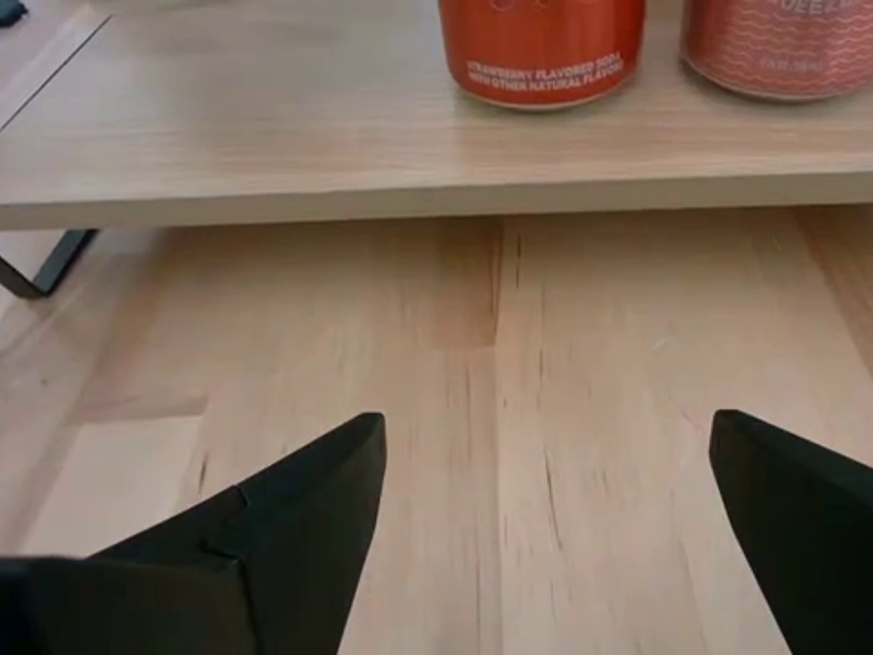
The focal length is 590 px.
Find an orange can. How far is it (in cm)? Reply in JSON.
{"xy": [542, 53], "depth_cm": 17.2}
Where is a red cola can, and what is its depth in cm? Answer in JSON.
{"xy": [777, 48], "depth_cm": 16.8}
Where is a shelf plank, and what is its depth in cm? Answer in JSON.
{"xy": [271, 110], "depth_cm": 21.0}
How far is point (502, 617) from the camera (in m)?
0.138
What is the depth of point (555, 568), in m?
0.144
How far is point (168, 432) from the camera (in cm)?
17.8
